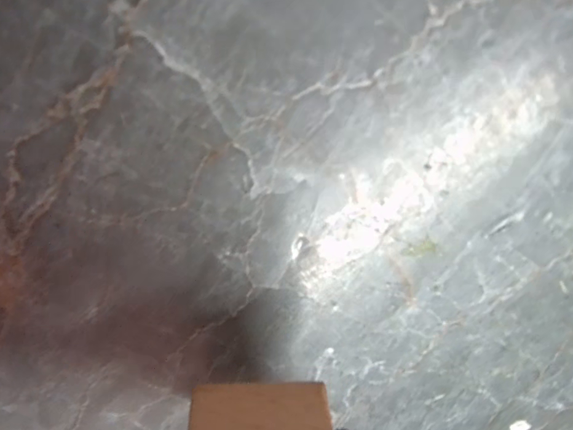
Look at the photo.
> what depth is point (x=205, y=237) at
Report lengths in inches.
It's 3.8 inches away.
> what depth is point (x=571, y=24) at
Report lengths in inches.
It's 3.6 inches away.
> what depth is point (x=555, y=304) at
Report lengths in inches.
It's 4.8 inches away.
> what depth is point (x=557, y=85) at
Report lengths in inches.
It's 3.8 inches away.
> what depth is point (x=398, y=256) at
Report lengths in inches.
It's 4.2 inches away.
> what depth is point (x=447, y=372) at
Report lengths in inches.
It's 5.0 inches away.
